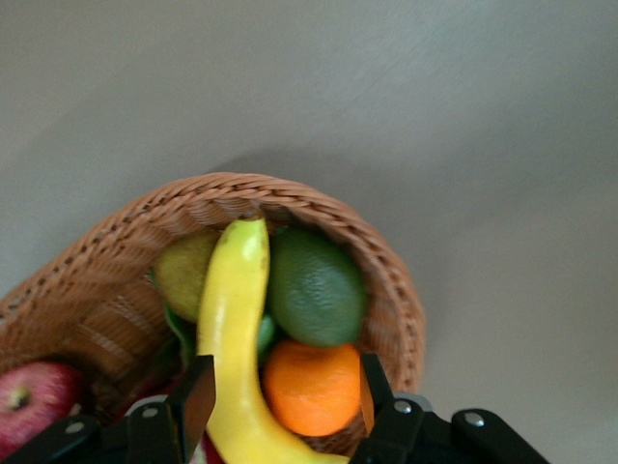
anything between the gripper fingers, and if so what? banana and orange, grip unclear
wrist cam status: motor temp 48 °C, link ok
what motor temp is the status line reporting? 48 °C
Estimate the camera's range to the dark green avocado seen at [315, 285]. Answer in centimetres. 23.0 cm, roughly.
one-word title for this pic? Fruit
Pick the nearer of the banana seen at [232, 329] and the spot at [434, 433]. That's the spot at [434, 433].
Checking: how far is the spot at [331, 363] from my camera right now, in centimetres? It's about 24.9 cm away.
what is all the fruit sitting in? a wicker basket
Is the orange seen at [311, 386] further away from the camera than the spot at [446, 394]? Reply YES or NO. NO
